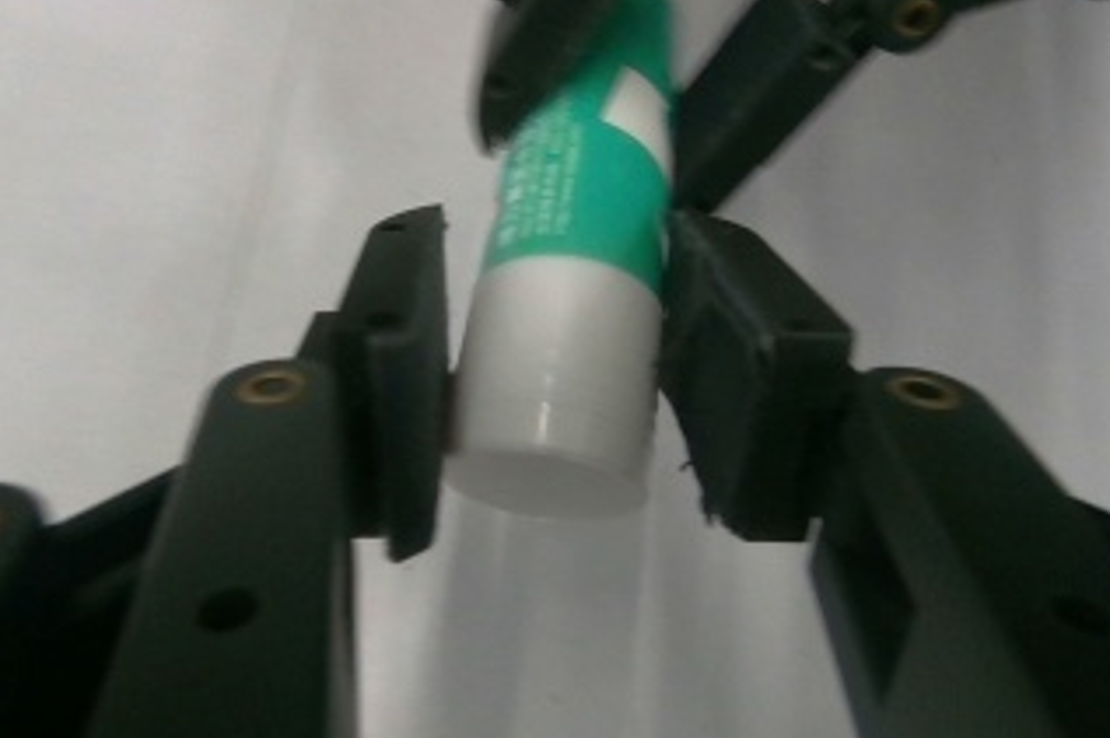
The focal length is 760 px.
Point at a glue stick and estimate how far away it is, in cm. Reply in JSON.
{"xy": [558, 389], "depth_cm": 7.7}
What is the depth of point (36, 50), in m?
0.159
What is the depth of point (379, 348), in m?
0.067
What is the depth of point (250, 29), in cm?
16.4
